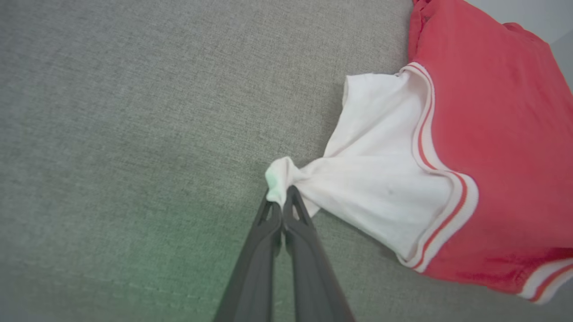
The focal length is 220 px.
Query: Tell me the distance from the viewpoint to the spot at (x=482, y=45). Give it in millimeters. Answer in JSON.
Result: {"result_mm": 197}
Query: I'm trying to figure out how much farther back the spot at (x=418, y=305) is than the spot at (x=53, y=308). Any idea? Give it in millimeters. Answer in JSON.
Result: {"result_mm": 53}
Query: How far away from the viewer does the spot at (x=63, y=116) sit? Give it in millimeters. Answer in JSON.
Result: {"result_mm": 113}
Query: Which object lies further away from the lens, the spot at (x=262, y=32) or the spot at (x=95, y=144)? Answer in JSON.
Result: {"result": "spot at (x=262, y=32)"}
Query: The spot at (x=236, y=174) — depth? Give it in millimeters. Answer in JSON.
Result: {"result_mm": 128}
